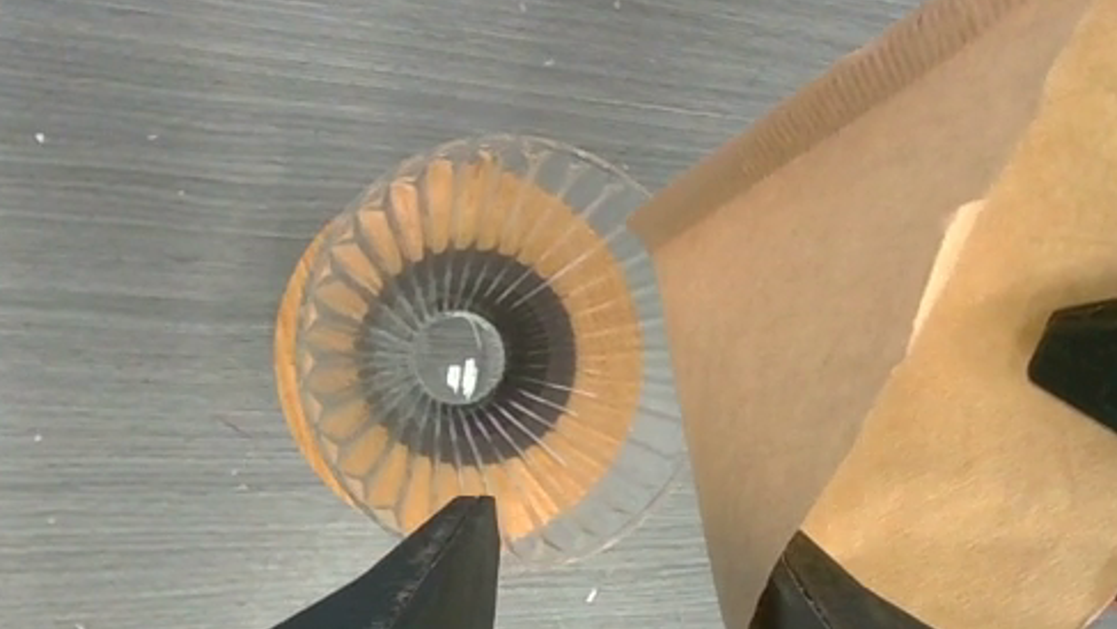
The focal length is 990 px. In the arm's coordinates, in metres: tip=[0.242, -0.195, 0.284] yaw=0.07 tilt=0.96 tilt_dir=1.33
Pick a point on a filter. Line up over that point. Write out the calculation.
Filter: pixel (473, 375)
Where the gripper would land: (349, 467)
Offset right in the picture: about 0.012 m
Offset up in the picture: about 0.029 m
Picture right, in the arm's axes = (cos(yaw), sin(yaw)) = (cos(0.07), sin(0.07)) = (0.998, 0.070)
Picture up, in the arm's axes = (-sin(yaw), cos(yaw)) = (-0.070, 0.998)
Move = offset right * picture right + offset up * picture up = 0.012 * (0.998, 0.070) + 0.029 * (-0.070, 0.998) = (0.010, 0.030) m
Goal = tip + move = (0.242, -0.195) + (0.010, 0.030) = (0.252, -0.165) m
Distance to move = sqrt(0.010^2 + 0.030^2) = 0.032 m
Lined up already (within 0.02 m)? 0.032 >= 0.02, so no
